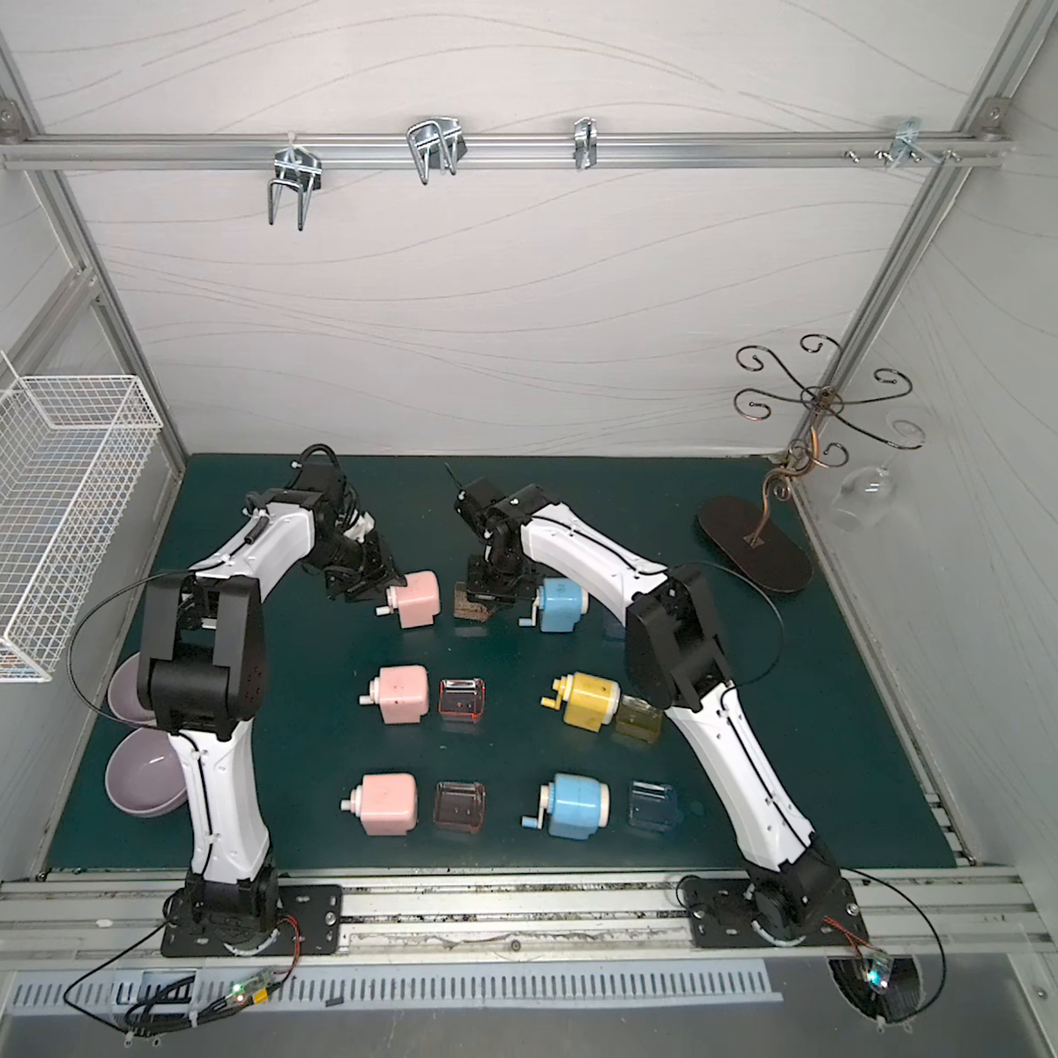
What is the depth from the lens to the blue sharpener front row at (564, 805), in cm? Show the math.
Edges: (564, 771), (564, 839)
True size ≈ 8.0 cm
Size in pixels = 839 - 771 = 68 px
Focal length ≈ 640 px
Distance = focal length * true size / size in pixels = 640 * 8.0 / 68 = 75.3 cm
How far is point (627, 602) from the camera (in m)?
0.646
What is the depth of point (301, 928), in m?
0.739
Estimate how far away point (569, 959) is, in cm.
73.0
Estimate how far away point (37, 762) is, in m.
0.843
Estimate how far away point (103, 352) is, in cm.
102.0
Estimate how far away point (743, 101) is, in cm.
80.3
